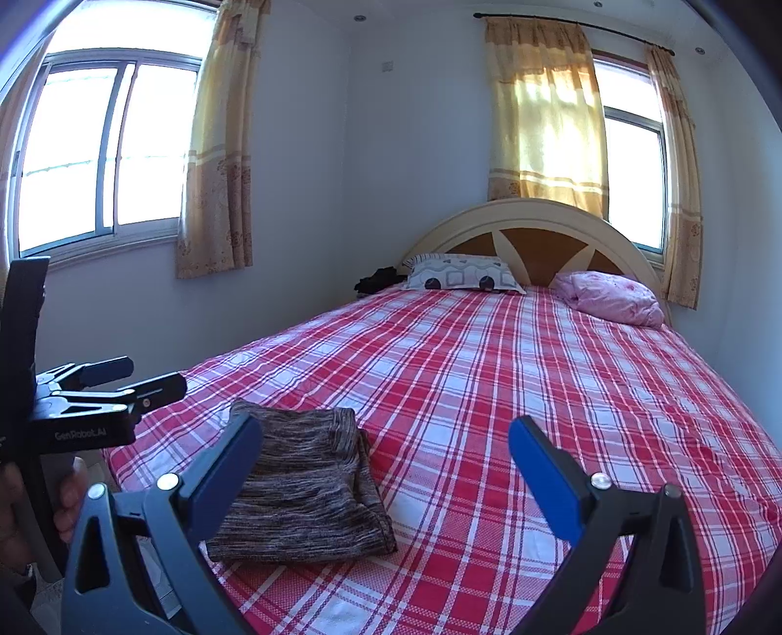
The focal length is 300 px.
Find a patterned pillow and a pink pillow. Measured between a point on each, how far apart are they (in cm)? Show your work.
Patterned pillow: at (459, 274), depth ≈ 141.7 cm
Pink pillow: at (611, 295), depth ≈ 109.8 cm
Offset across the image ≈ 70.5 cm
Depth offset = 141.7 − 109.8 = 31.9 cm
Straight-line distance = √(offset across the image² + depth offset²) = √(70.5² + 31.9²) = 77.4 cm
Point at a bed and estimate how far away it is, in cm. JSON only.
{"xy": [488, 371], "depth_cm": 64.6}
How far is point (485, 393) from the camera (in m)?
0.554
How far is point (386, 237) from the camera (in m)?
2.097
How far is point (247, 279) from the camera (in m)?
1.527
